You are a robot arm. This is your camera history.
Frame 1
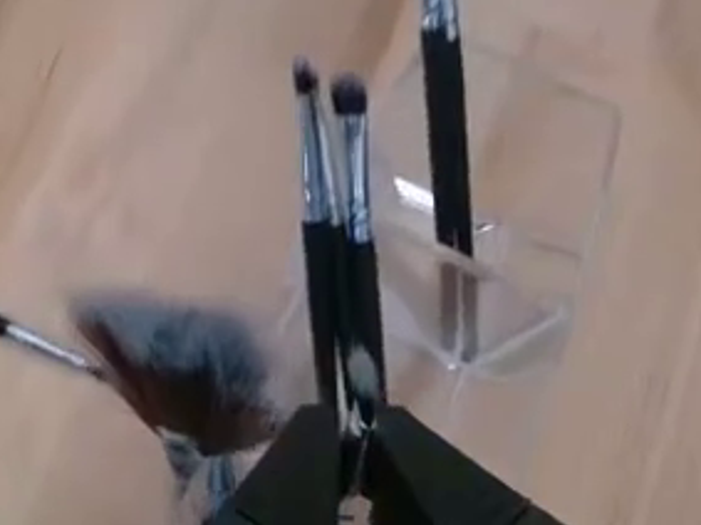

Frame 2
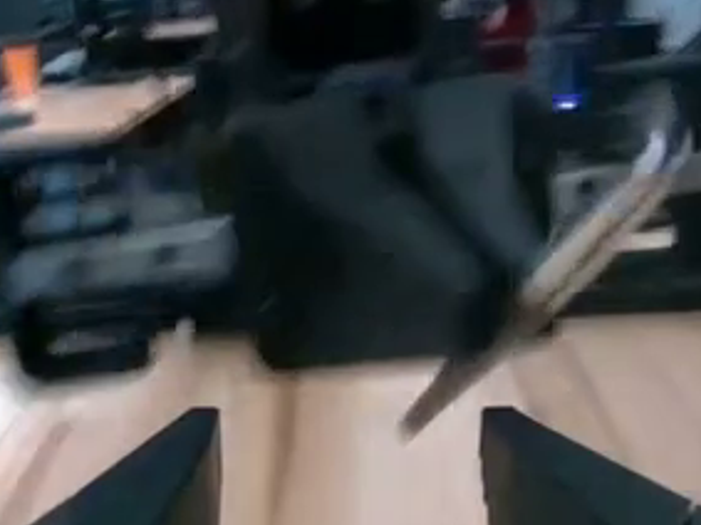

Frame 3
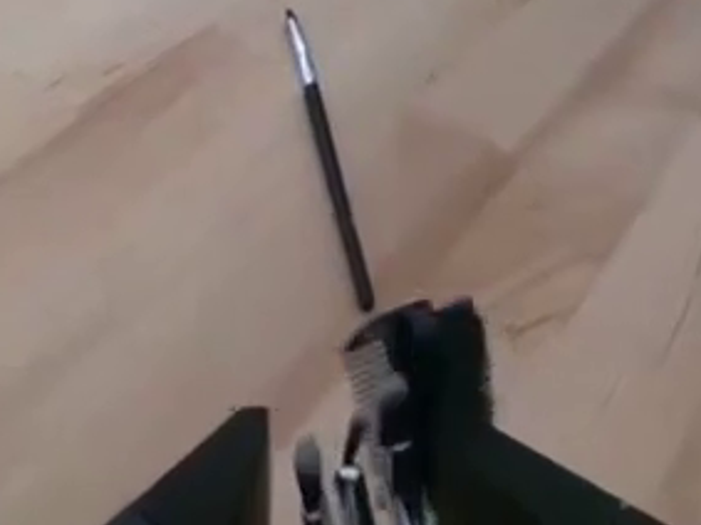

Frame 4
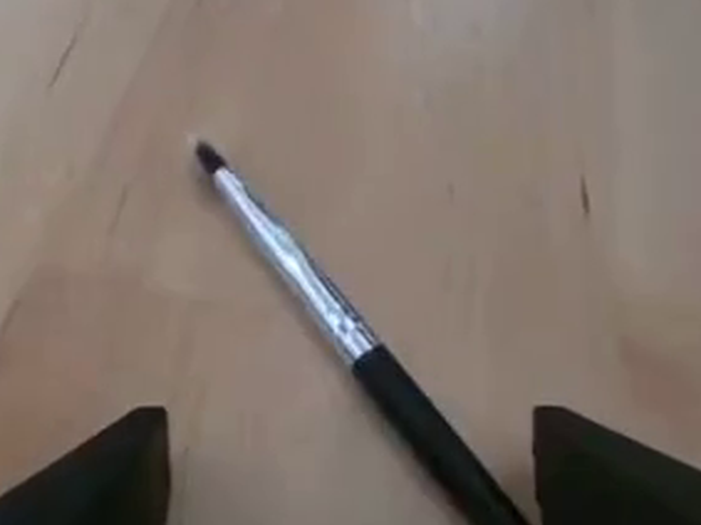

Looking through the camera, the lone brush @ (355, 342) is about 12 cm away.
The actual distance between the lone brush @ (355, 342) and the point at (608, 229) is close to 5 cm.
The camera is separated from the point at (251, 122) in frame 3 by 30 cm.
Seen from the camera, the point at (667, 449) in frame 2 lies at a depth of 43 cm.
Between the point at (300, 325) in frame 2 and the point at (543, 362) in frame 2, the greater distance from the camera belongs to the point at (543, 362) in frame 2.
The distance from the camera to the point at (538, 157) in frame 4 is 15 cm.
